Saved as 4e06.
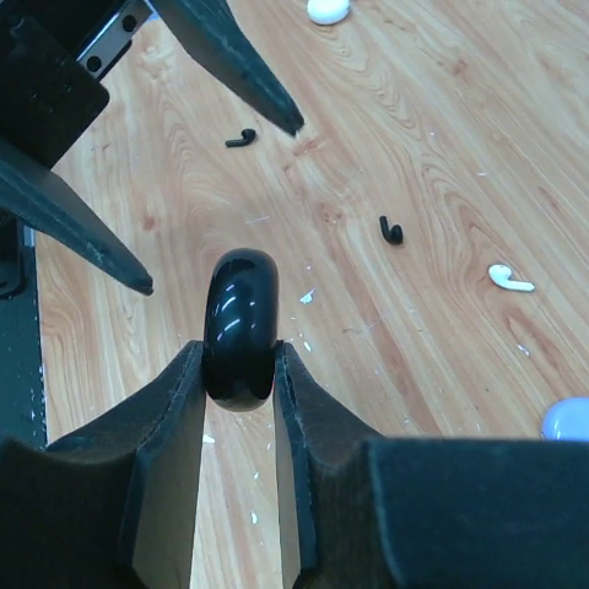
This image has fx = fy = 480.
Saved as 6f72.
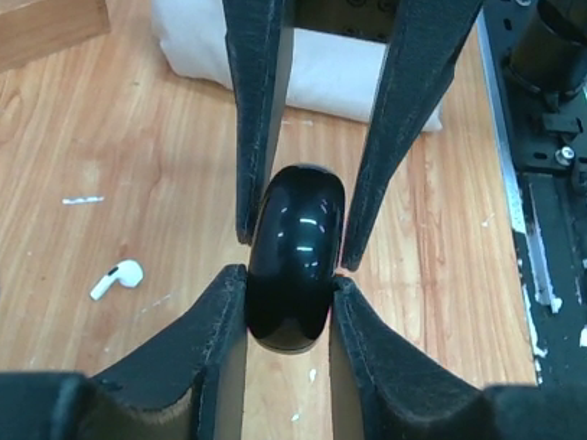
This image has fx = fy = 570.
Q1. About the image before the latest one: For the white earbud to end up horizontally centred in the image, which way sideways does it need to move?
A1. left

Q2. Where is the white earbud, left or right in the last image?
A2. left

